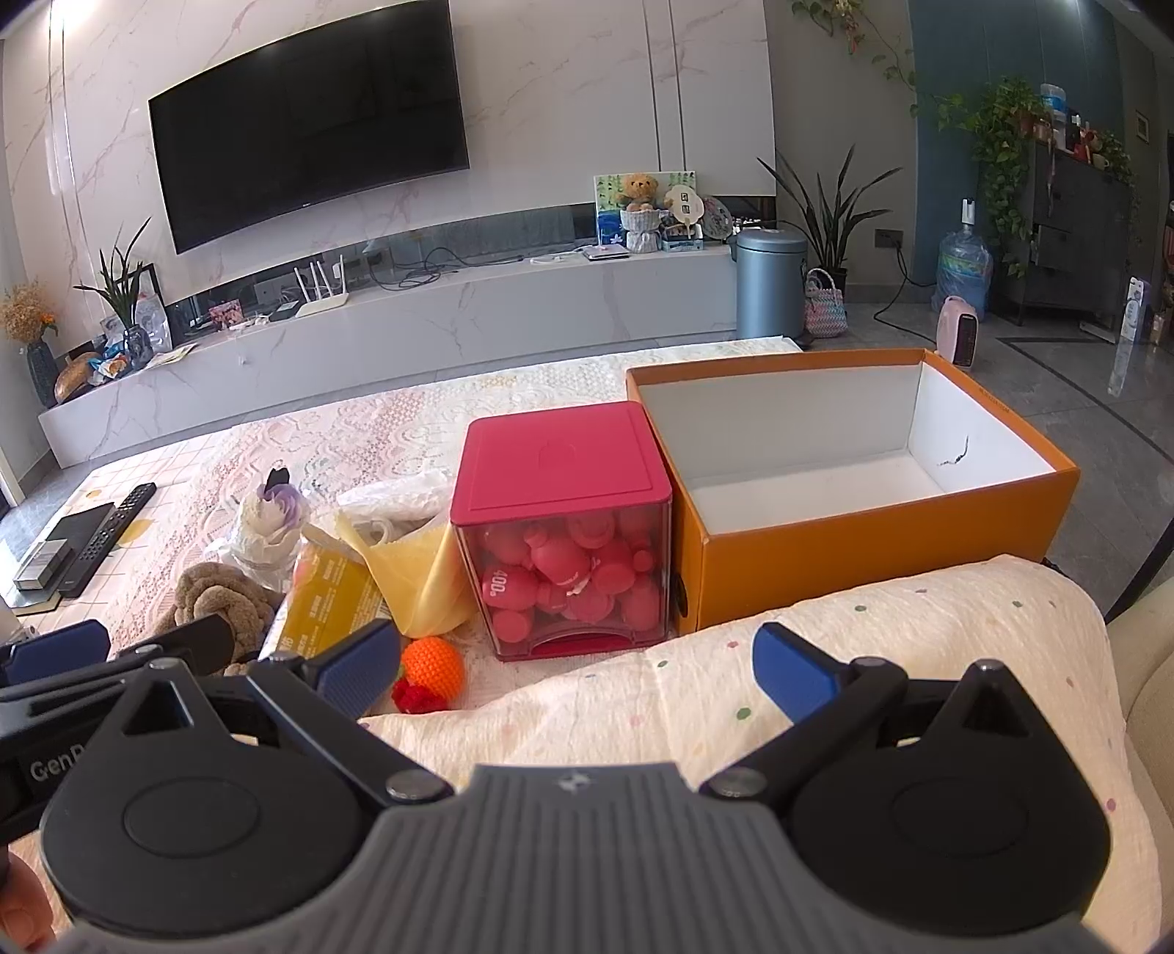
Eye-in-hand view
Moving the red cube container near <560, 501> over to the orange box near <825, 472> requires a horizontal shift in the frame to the right.
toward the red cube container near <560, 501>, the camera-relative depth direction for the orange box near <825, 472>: closer
